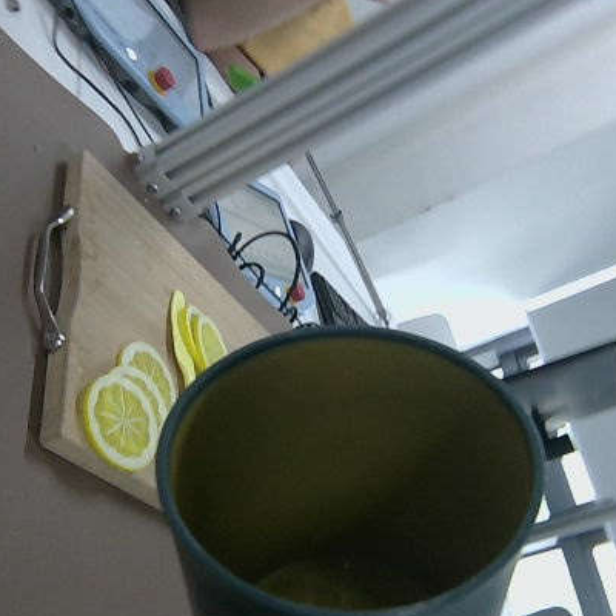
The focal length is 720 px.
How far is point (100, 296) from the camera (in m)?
0.47
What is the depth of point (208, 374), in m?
0.17
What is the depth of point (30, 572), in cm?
35.2
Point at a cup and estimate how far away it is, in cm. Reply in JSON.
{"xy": [310, 535], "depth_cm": 21.0}
